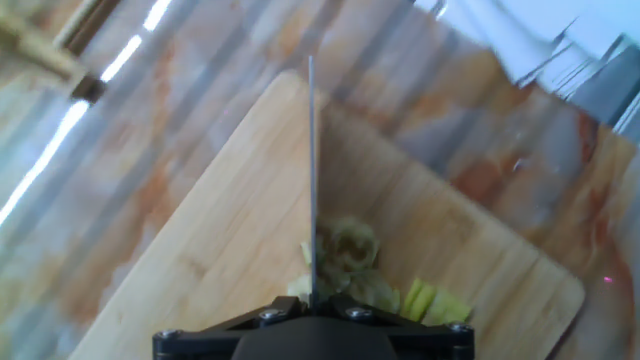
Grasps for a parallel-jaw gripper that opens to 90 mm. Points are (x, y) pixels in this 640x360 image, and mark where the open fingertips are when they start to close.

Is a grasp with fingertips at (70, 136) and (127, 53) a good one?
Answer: No

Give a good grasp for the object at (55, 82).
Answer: [[32, 116], [103, 34]]

